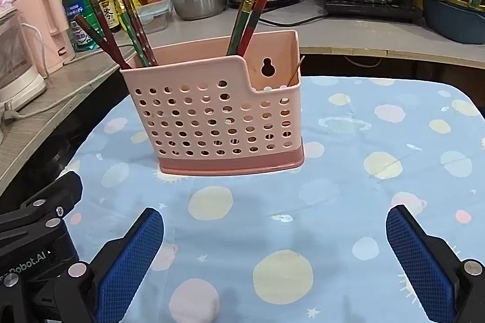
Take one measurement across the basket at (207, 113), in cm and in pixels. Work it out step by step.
Real size ≈ 16.0 cm
Edge pixels: (207, 39), (222, 175)
Apparent size = sqrt((222 - 207)^2 + (175 - 39)^2) = 137 px
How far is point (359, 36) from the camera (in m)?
0.574
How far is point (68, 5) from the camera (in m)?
0.581
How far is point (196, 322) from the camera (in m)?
0.189
